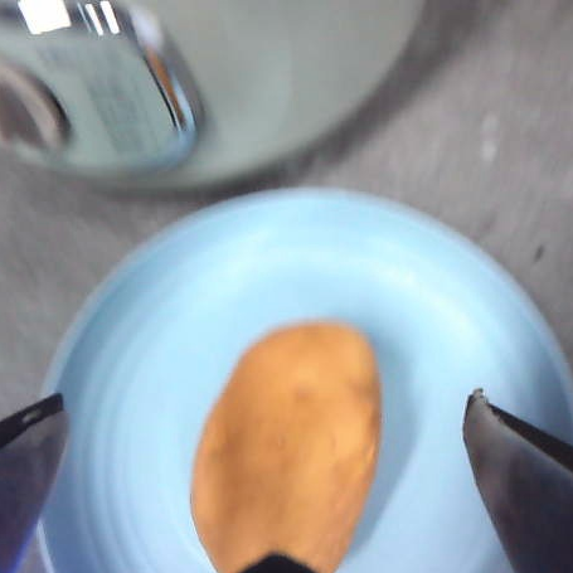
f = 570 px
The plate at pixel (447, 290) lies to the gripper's right.
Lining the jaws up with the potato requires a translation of 7 mm right and 30 mm down.
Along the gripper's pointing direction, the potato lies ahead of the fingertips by 27 mm.
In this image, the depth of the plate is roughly 237 mm.
